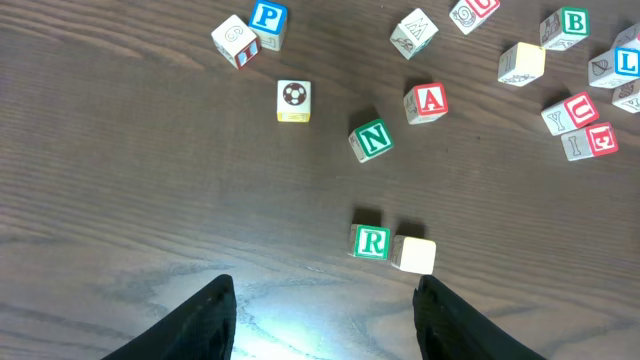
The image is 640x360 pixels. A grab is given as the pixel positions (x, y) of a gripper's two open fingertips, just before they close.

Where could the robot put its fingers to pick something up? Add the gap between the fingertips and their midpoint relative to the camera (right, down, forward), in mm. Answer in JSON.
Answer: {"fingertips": [[359, 268], [370, 213]], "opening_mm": 53, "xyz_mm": [40, 57, 307]}

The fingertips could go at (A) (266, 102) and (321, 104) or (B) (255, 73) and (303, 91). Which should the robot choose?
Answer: A

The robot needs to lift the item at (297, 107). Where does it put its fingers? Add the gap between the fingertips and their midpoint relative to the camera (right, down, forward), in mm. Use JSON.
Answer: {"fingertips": [[267, 105], [319, 106]], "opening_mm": 50, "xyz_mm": [-28, -72, 315]}

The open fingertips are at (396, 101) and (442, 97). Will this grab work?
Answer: Yes

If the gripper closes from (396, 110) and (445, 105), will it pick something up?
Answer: Yes

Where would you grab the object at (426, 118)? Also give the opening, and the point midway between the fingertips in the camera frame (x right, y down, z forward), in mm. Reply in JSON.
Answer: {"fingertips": [[392, 97], [447, 120]], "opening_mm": 61, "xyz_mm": [98, -72, 328]}

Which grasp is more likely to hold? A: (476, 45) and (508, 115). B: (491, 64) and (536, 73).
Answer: B

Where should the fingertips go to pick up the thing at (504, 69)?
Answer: [[496, 38], [530, 101]]

